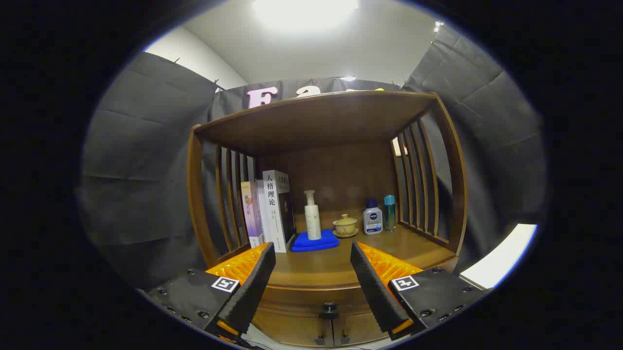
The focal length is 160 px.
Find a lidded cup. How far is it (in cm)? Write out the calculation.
Pixel: (345, 225)
Endpoints: (333, 226), (357, 225)
Size in the image = √((357 − 333)² + (226 − 225)²) = 24 px
True size ≈ 7.8 cm
Depth = focal length × true size ÷ size in the image = 160 × 7.8 ÷ 24 = 52.0 cm
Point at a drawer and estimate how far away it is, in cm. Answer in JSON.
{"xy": [312, 299], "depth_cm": 23.0}
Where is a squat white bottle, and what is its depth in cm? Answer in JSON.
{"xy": [373, 217], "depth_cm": 48.4}
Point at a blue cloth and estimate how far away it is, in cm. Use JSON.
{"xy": [315, 245], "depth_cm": 41.4}
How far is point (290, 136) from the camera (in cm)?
44.9
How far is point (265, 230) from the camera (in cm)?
42.3
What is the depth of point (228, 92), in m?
0.806
